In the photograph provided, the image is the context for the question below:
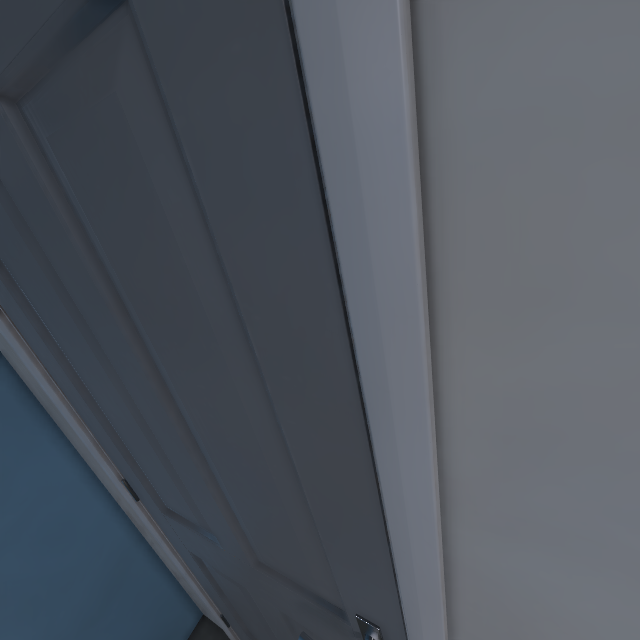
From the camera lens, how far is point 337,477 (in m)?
0.327

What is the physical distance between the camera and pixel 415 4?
12.6cm

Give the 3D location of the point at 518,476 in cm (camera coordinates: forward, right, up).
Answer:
(21.3, 14.2, -11.2)

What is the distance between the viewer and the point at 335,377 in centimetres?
25.6

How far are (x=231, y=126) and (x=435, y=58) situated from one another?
0.124 meters

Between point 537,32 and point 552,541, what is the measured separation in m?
0.314

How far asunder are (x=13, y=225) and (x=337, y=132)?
0.515 m

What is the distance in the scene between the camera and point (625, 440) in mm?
168

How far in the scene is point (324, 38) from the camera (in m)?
0.135

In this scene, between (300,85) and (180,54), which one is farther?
(180,54)

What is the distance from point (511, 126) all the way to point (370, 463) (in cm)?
27.6

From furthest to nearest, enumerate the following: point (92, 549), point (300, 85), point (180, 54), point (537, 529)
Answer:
point (92, 549)
point (537, 529)
point (180, 54)
point (300, 85)

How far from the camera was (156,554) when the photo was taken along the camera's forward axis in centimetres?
121.2

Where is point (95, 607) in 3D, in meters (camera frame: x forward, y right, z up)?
(1.027, -0.772, -0.989)

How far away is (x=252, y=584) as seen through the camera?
2.383ft

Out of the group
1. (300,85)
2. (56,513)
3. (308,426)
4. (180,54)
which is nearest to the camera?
(300,85)

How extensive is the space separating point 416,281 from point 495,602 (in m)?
0.350

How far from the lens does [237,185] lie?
0.692ft

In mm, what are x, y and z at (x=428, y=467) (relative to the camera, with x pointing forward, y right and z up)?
(231, 84, -114)

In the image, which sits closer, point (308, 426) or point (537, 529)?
point (537, 529)

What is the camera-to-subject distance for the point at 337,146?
6.08 inches

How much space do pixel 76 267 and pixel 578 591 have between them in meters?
0.608

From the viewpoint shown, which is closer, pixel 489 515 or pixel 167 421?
pixel 489 515
